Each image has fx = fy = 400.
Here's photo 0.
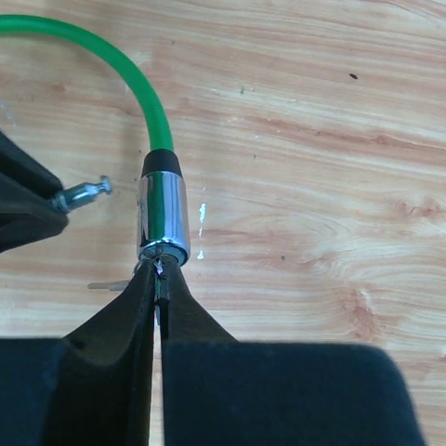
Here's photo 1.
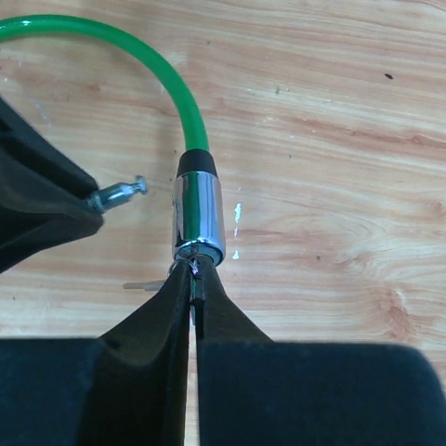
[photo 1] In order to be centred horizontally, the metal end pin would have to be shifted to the right.
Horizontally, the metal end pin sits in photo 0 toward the left.
